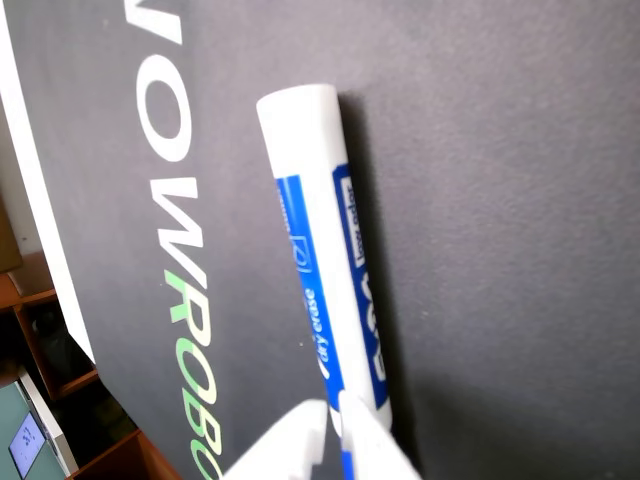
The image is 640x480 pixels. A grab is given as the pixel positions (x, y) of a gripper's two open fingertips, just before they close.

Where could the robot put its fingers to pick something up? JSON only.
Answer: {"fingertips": [[276, 263], [459, 236]]}

